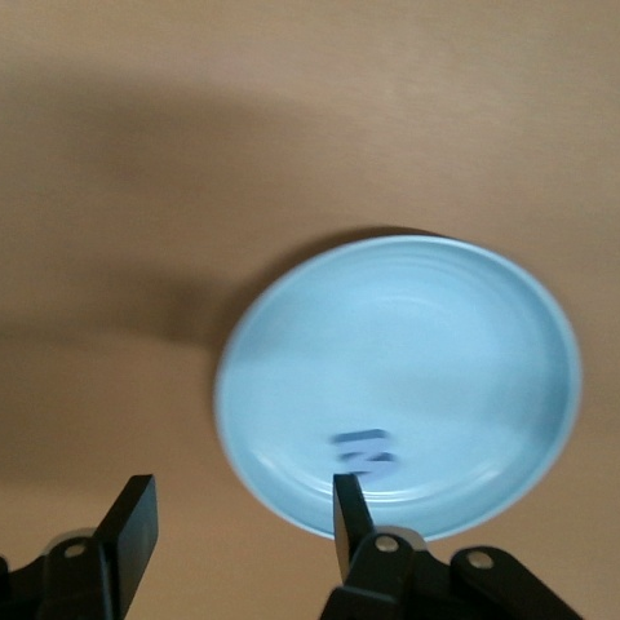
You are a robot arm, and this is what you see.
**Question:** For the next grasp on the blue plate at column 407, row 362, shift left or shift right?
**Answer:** right

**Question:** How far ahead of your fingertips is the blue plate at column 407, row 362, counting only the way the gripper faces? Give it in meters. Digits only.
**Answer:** 0.126

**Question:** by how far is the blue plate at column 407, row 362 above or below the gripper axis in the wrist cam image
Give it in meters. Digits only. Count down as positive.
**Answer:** -0.016

